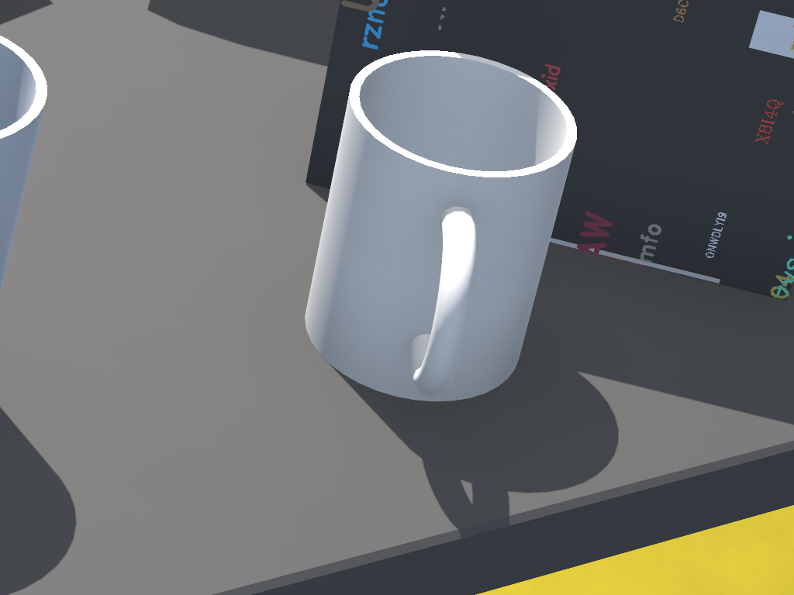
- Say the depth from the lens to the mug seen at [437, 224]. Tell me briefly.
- It's 74.8 centimeters away.
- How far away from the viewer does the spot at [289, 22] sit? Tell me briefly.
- Estimated at 96.1 centimeters.
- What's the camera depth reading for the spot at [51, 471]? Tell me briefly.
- About 72.8 centimeters.
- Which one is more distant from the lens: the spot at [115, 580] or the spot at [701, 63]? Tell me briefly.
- The spot at [701, 63], by depth.
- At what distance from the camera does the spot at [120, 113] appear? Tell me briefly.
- About 88.8 centimeters from the camera.
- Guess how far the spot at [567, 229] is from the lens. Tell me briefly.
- Looks like 86.6 centimeters.
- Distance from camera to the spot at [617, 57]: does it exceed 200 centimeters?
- No.
